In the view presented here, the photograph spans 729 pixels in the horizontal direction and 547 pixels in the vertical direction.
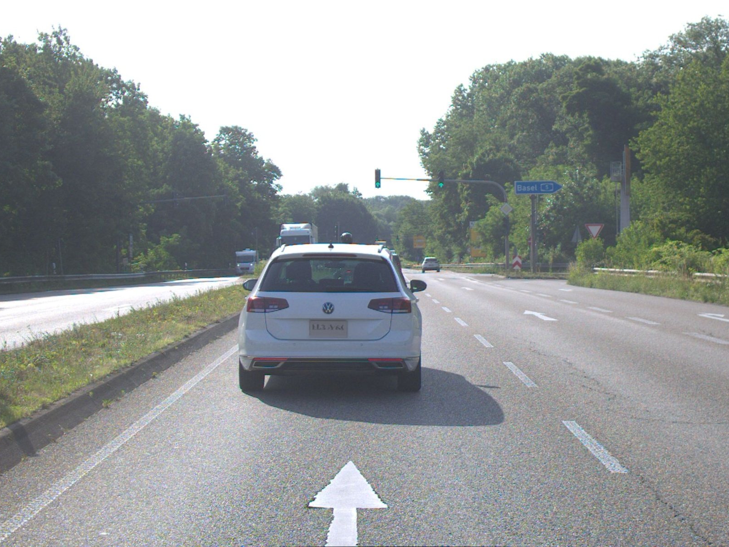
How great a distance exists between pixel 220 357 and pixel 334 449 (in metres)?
8.45

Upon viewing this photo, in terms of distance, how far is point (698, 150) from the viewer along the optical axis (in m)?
74.7

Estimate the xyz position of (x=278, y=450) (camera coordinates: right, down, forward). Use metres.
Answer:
(-0.63, 1.28, 11.42)

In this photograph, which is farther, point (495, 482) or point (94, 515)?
point (495, 482)

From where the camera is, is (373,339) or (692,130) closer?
(373,339)

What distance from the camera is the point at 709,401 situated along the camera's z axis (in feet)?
48.9

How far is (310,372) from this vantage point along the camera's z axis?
13.9 meters

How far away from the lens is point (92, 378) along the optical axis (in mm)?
14717

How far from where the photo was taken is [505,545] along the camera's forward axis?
786cm

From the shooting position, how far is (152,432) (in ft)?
40.2

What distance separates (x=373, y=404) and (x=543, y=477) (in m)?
4.55

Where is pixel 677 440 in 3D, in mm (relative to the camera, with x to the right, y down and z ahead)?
(2431, 1284, 12098)

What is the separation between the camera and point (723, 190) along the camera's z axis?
72.7m

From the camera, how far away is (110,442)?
1176cm

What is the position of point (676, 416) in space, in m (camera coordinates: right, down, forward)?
(2.73, 1.25, 13.62)

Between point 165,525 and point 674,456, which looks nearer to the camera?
point 165,525

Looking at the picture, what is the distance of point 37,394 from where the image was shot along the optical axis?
13.3 metres

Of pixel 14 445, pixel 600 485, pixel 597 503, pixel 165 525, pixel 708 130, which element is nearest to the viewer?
pixel 165 525

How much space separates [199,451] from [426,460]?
1.68m

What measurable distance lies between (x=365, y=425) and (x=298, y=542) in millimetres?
4918

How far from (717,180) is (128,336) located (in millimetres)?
57182

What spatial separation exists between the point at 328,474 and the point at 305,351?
3.72m

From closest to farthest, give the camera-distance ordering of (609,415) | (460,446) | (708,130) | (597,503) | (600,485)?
1. (597,503)
2. (600,485)
3. (460,446)
4. (609,415)
5. (708,130)
